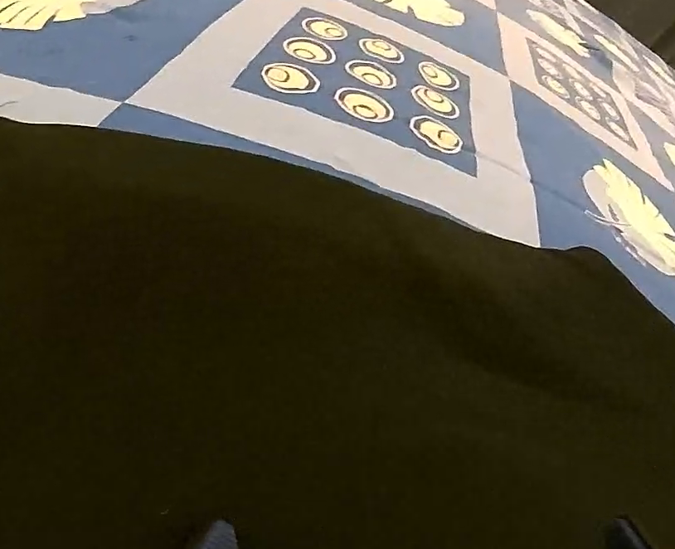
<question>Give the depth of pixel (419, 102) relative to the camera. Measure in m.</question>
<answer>About 0.320 m.</answer>
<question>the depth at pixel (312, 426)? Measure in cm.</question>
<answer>About 13.3 cm.</answer>
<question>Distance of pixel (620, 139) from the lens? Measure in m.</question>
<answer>About 0.476 m.</answer>
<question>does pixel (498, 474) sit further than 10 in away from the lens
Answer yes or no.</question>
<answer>No.</answer>
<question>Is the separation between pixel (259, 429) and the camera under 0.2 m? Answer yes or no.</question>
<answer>Yes.</answer>
